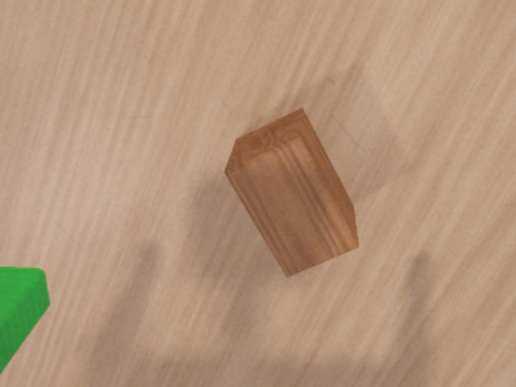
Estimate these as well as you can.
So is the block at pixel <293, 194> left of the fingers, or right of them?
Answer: left
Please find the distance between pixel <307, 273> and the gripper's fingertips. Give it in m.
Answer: around 0.173 m
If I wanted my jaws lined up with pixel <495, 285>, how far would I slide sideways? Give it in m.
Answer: right 0.079 m
